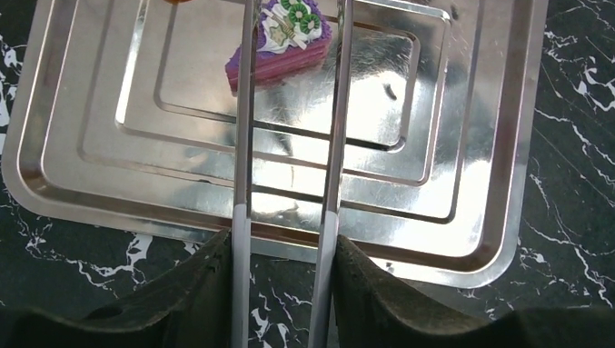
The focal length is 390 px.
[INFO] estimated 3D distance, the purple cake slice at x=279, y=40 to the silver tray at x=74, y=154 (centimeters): 15.7
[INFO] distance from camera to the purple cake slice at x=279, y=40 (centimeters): 24.5
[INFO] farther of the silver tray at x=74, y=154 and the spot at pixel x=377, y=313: silver tray at x=74, y=154
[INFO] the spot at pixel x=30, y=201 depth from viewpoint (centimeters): 24.4
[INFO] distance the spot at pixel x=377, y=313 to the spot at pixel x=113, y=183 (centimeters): 23.7
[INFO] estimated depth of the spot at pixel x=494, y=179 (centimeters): 28.5
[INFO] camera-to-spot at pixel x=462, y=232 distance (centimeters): 28.0
